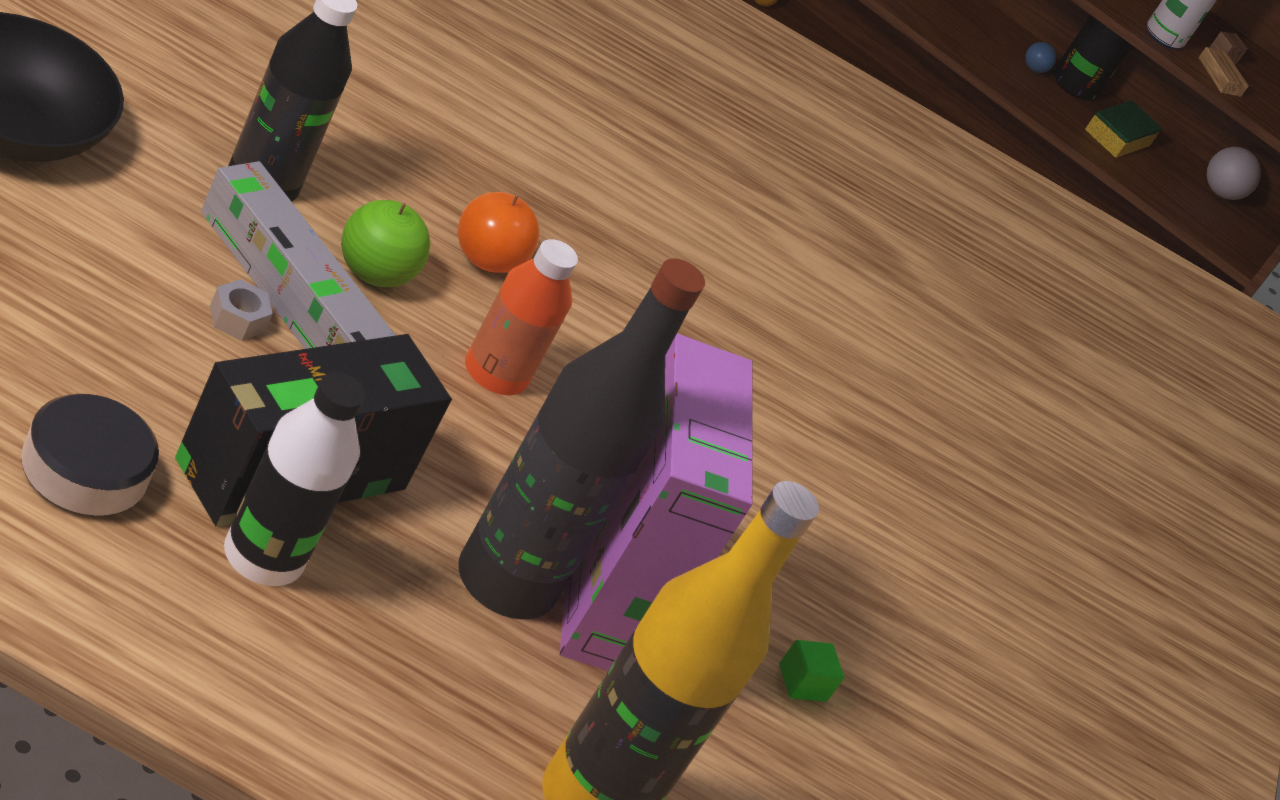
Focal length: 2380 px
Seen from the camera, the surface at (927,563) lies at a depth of 6.2 feet.
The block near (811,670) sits 5.6 feet from the camera.
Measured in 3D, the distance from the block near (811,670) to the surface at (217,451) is 1.5 feet.
